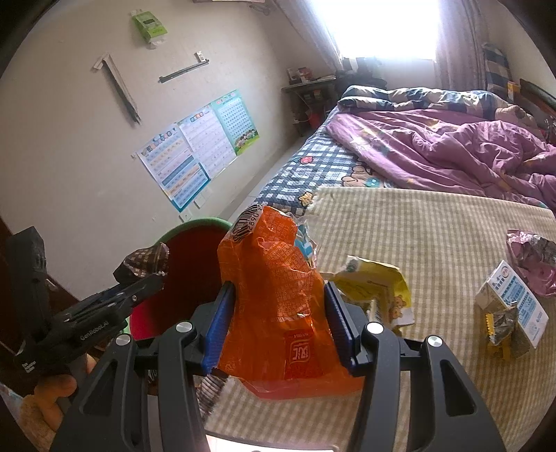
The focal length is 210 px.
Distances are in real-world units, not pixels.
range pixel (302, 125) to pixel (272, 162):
0.8 meters
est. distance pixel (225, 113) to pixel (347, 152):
1.2 meters
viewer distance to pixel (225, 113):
1.7 meters
